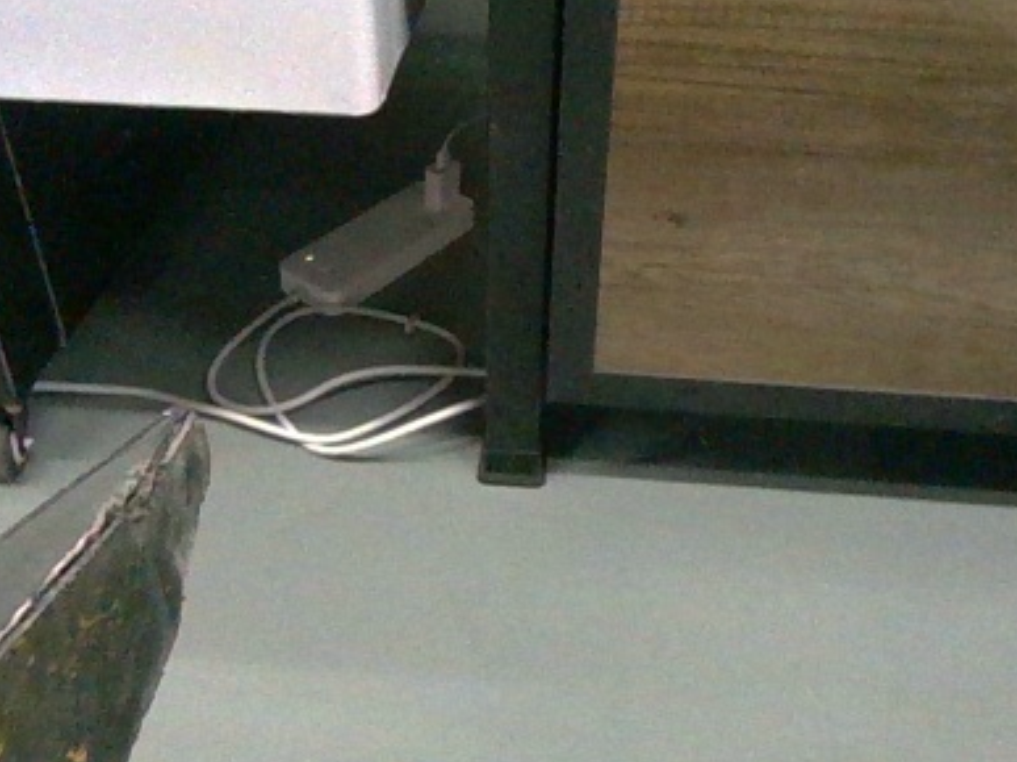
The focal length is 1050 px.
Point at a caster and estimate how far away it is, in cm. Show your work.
Position in the image: (1, 437)
Edges: (2, 413), (2, 482)
Span in the image = 482 - 413 = 69 px
Actual span ≈ 5.2 cm
Distance from the camera = focal length * actual span / span in the image = 1050 * 5.2 / 69 = 79.1 cm
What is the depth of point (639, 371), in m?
0.74
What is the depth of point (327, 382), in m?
0.86
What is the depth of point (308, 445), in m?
0.81
